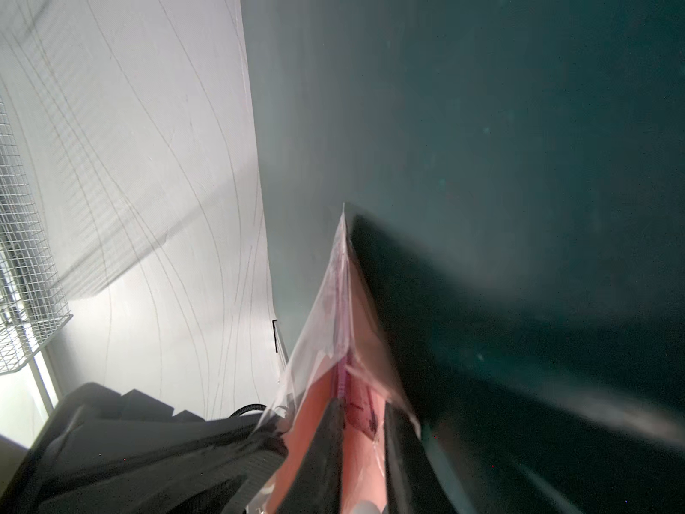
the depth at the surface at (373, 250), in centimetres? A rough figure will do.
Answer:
12 centimetres
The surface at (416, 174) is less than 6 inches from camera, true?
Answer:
yes
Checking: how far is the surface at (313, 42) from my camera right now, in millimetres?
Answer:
163 millimetres
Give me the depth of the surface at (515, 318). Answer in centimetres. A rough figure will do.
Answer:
6 centimetres
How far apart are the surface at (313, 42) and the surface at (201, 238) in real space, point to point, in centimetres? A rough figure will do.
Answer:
52 centimetres
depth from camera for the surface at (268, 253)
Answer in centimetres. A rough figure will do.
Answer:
61 centimetres
